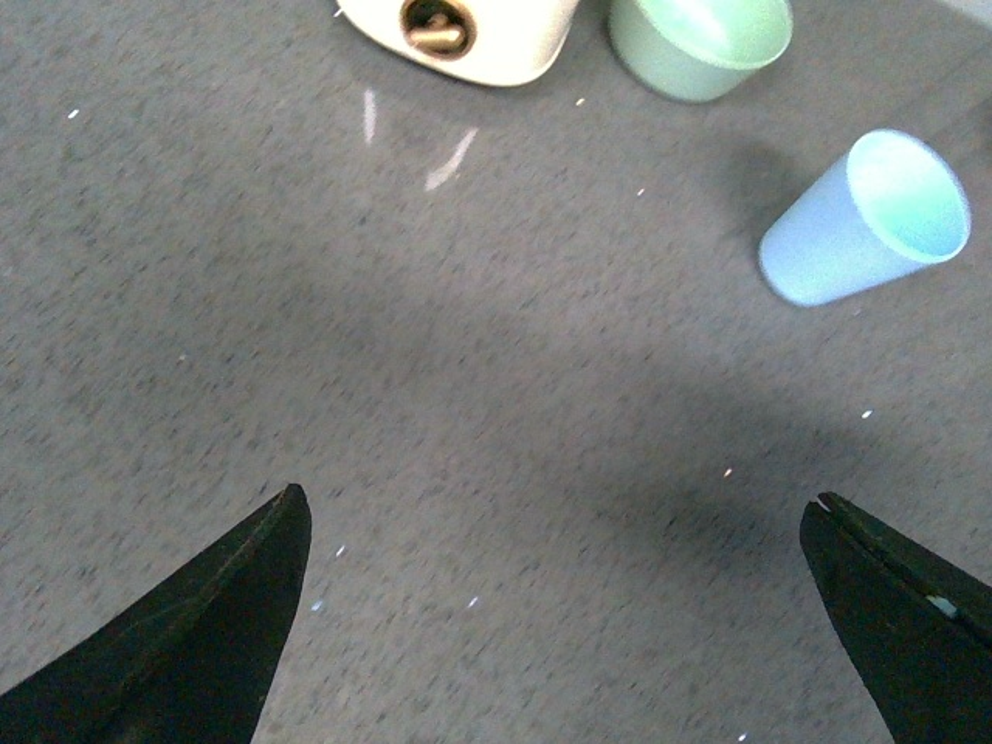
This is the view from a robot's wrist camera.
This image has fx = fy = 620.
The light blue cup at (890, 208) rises 8 centimetres from the table.
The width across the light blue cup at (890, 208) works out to 7 centimetres.
